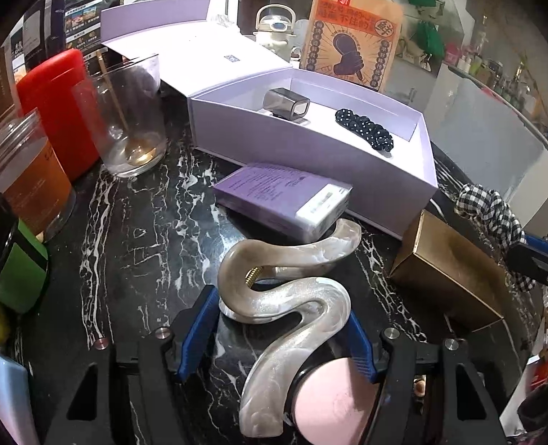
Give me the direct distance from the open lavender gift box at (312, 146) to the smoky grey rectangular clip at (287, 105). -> 0.12 metres
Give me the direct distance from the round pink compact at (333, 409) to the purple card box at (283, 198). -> 0.12 metres
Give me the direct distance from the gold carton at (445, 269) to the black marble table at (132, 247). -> 0.21 metres
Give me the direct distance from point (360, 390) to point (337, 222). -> 0.10 metres
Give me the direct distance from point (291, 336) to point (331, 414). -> 0.04 metres
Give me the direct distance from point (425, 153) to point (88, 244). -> 0.31 metres
